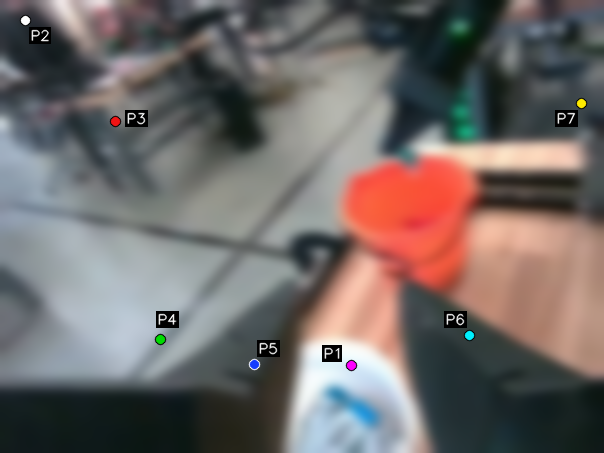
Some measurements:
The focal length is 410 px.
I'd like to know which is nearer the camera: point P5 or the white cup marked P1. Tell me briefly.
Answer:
The nearer one is point P5.
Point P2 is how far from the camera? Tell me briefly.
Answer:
10.9 feet.
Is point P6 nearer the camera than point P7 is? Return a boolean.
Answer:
true
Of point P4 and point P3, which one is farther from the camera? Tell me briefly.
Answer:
Point P3 is the more distant one.
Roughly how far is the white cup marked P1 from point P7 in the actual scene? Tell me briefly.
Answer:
Around 7.6 feet, point to point.
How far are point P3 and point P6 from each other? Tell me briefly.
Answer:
About 12.9 feet apart.
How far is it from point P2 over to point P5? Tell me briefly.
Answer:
Approximately 14.0 feet.
